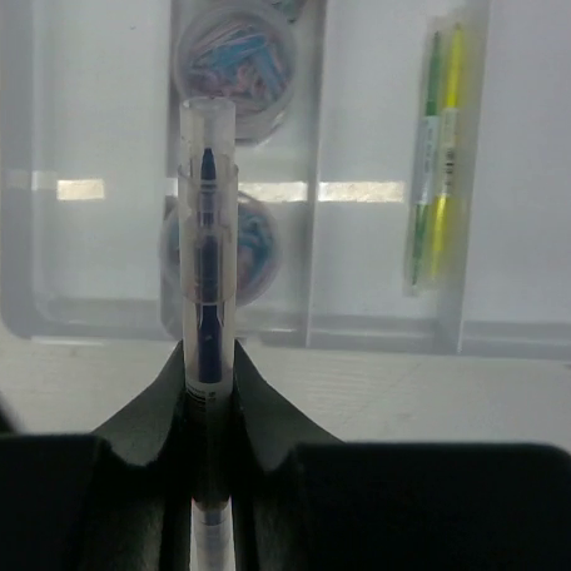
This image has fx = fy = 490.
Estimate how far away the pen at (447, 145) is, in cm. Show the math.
Physical size: about 13.9 cm
Opposite edges: (437, 276), (457, 24)
Size in pixels = sqrt((457 - 437)^2 + (276 - 24)^2) = 253 px
Depth = focal length * physical size / size in pixels = 490 * 13.9 / 253 = 26.9 cm
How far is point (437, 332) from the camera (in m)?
0.293
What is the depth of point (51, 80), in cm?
28.6
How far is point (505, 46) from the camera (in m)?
0.271
